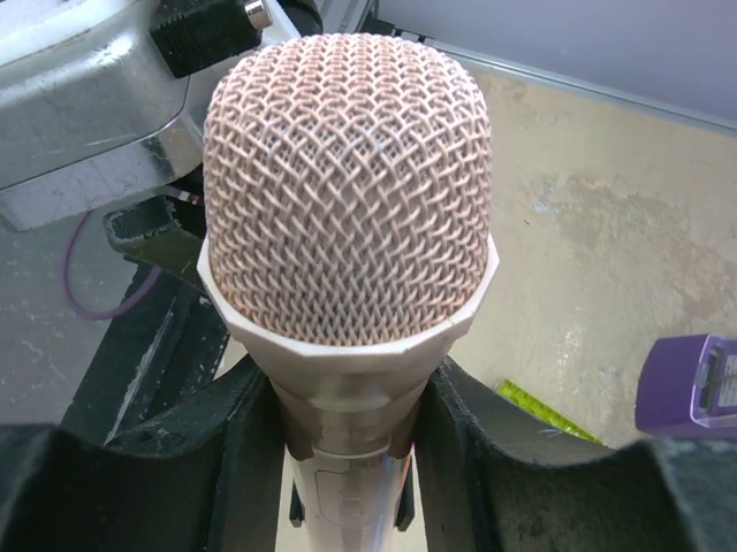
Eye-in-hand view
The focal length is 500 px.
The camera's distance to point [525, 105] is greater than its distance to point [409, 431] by 460mm.
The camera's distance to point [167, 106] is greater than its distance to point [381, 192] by 20mm.
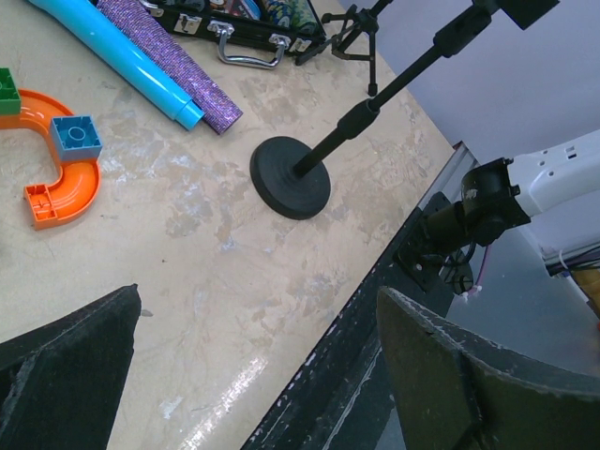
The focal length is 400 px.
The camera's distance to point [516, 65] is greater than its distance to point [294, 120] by 155mm.
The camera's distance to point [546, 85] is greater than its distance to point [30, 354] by 623mm.
